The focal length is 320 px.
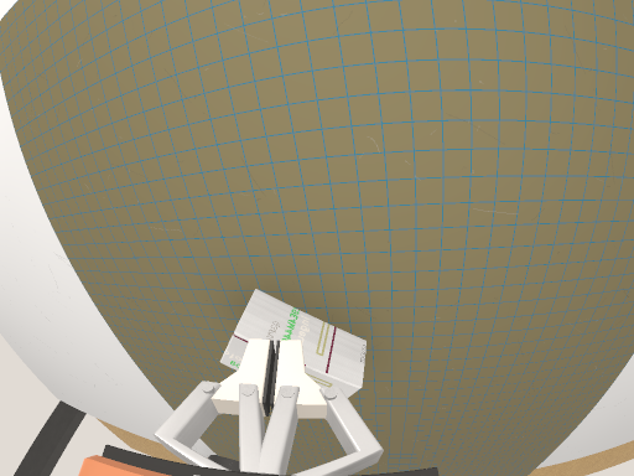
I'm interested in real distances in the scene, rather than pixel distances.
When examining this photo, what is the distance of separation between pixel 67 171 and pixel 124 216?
0.167 ft

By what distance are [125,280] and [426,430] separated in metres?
0.259

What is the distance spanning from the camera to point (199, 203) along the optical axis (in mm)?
147

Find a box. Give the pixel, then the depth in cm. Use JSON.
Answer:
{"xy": [320, 339], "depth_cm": 16.2}

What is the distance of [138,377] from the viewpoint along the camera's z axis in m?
0.276

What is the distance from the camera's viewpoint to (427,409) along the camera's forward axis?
20.8cm

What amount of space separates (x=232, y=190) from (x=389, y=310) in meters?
0.097

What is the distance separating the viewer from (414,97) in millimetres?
106

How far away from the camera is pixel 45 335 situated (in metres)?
0.301

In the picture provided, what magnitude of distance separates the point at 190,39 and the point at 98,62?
55 mm

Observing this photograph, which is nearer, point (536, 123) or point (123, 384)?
point (536, 123)

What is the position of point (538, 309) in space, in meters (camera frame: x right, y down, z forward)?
(0.119, 0.038, 0.144)

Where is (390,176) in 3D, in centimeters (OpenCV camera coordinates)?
(2.9, -2.4, 12.4)

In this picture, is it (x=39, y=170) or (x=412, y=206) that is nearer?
(x=412, y=206)

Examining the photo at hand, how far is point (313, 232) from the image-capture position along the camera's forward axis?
0.144 m

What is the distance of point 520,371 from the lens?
17.2cm

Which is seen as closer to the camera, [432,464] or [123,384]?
[432,464]

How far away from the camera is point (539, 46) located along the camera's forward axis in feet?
0.276
